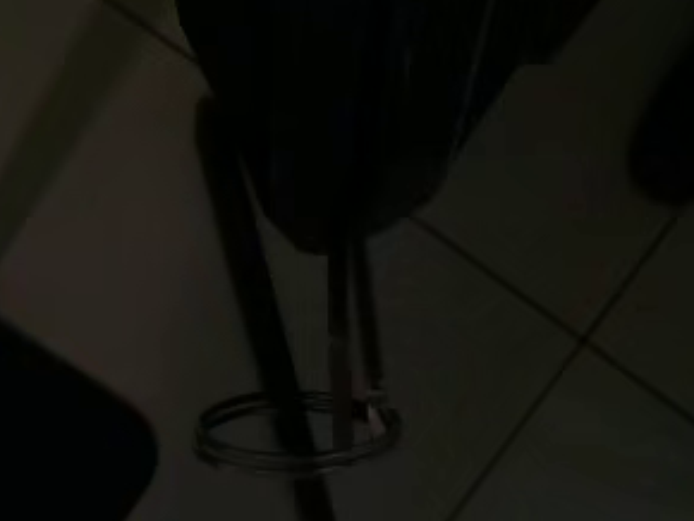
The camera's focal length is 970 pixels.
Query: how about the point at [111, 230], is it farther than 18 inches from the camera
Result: yes
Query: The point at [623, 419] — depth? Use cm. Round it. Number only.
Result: 65
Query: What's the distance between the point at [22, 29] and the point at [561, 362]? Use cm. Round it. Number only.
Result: 40
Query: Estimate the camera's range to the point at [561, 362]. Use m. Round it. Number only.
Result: 0.64
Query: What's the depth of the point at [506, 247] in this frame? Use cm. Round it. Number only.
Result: 62
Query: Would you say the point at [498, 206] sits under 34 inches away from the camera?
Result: yes
